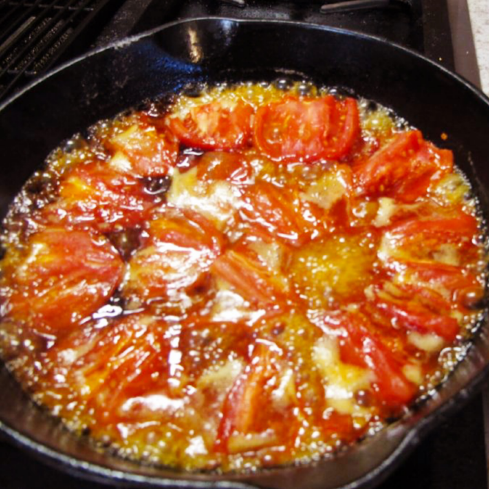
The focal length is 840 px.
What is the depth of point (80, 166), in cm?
46.7
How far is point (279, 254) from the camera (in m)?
0.415
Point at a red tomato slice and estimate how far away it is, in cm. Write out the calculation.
Location: (119, 369)
Edge pixels: (56, 344), (181, 402)
Size in the image = sqrt((181 - 56)^2 + (402 - 344)^2) = 138 px
True size ≈ 6.2 cm
Distance = focal length * true size / size in the image = 840 * 6.2 / 138 = 37.7 cm
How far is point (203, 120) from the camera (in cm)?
47.5
